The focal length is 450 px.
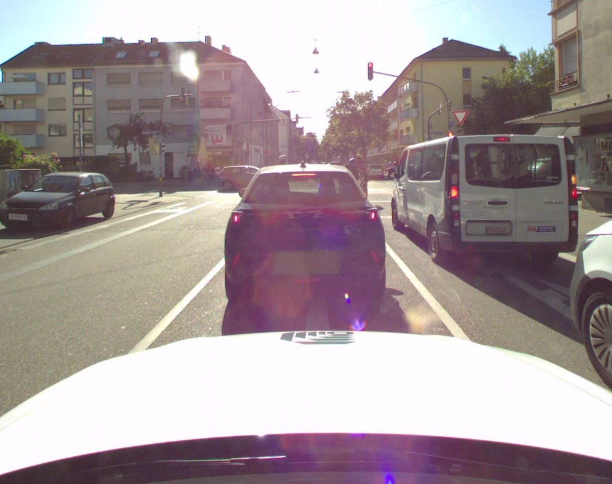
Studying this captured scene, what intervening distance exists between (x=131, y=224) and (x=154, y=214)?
7.53ft

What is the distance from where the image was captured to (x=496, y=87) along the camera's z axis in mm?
40401

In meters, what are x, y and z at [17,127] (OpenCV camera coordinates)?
(-30.78, -11.99, 46.80)

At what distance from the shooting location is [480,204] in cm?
623

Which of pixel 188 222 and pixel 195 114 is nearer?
pixel 188 222

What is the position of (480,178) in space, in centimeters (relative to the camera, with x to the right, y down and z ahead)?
(248, -89, 628)

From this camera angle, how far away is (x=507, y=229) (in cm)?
625

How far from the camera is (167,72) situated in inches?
1780

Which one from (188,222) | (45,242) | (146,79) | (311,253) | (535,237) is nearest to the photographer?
(311,253)

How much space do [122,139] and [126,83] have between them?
1188 centimetres

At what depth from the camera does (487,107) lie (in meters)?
40.5

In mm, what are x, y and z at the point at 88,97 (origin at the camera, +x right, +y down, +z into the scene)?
(-23242, -15147, 46066)

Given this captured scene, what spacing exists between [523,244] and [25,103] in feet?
177

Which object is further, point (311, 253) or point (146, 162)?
point (146, 162)

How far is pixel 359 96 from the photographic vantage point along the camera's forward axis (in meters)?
54.7

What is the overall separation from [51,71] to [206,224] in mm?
45230

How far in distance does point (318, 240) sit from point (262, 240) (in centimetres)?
60

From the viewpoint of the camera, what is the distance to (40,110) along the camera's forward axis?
46010mm

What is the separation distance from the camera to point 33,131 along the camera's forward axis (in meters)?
46.9

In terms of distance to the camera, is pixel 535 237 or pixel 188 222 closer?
pixel 535 237

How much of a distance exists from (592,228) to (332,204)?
91.3 inches

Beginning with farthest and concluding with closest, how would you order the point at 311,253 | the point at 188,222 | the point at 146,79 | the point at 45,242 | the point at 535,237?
the point at 146,79, the point at 188,222, the point at 45,242, the point at 535,237, the point at 311,253

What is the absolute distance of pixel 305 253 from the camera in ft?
15.3
